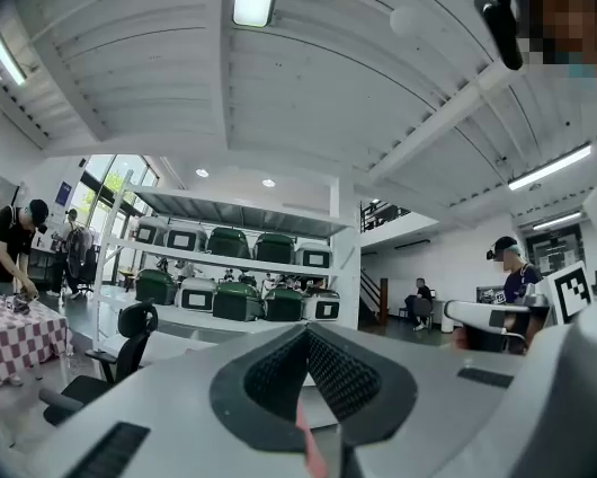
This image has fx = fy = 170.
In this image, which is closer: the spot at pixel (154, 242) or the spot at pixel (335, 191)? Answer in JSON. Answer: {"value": "spot at pixel (154, 242)"}
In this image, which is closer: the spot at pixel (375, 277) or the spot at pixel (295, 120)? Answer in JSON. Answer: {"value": "spot at pixel (295, 120)"}
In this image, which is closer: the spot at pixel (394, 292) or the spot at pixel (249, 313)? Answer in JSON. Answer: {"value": "spot at pixel (249, 313)"}
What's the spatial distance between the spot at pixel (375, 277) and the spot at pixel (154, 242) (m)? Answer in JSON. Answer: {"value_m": 5.69}
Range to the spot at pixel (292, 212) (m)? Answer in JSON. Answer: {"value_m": 1.25}
